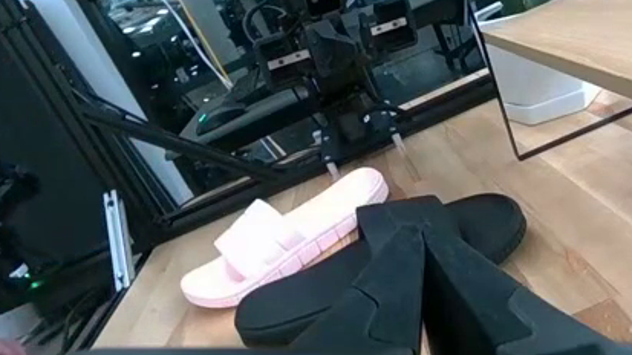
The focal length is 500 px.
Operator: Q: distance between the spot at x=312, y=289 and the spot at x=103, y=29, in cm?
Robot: The distance is about 374 cm.
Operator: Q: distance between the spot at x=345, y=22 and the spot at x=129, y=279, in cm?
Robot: The distance is about 46 cm.
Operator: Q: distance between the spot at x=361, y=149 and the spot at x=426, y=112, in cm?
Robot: The distance is about 12 cm.
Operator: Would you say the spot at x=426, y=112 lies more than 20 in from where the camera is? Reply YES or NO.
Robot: YES
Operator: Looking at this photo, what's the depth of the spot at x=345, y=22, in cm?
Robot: The depth is 57 cm.
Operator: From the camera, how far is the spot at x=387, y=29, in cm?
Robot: It's roughly 59 cm from the lens.
